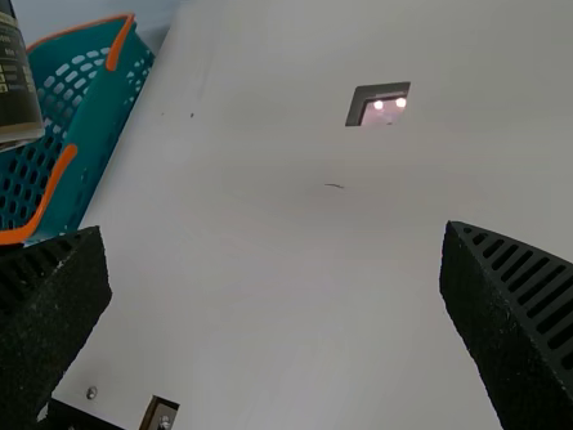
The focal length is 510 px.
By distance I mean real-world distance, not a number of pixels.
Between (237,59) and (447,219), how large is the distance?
38.2 cm

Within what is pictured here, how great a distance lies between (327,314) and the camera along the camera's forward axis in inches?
17.67

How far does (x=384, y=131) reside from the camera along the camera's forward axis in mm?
508

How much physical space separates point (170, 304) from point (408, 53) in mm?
369

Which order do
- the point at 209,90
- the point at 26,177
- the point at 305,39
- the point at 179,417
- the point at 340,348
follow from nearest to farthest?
1. the point at 340,348
2. the point at 179,417
3. the point at 305,39
4. the point at 209,90
5. the point at 26,177

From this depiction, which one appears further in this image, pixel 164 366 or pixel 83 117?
pixel 83 117

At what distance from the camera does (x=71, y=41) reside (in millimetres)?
889

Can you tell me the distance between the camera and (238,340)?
48.4 cm

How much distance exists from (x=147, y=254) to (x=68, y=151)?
0.187 metres

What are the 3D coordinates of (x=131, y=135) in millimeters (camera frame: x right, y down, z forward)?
(-217, -111, 726)

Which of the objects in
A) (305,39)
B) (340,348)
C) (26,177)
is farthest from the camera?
(26,177)

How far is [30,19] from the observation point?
1.100m

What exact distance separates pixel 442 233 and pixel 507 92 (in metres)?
0.147

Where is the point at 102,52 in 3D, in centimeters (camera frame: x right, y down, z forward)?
(-31.2, -27.6, 88.3)

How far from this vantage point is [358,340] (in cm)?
42.4

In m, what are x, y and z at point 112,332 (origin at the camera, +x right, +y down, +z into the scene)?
(-0.198, 0.135, 0.575)

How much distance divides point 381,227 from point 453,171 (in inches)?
3.17

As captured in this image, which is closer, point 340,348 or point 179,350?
point 340,348

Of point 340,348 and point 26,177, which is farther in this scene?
point 26,177

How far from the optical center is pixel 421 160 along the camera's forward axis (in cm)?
47.2

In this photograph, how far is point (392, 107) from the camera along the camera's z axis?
517 mm

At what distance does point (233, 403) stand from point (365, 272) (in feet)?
0.558

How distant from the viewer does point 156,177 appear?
0.657 meters
